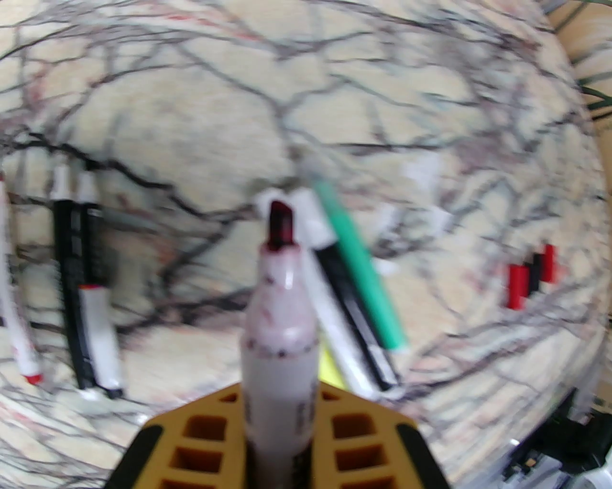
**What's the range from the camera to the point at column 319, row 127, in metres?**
0.184

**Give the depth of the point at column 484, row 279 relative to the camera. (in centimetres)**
21.0

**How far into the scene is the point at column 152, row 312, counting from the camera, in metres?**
0.159

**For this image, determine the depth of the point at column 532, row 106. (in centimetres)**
24.7

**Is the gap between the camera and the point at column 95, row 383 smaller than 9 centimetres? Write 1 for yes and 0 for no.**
0

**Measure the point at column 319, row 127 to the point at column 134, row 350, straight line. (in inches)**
6.6

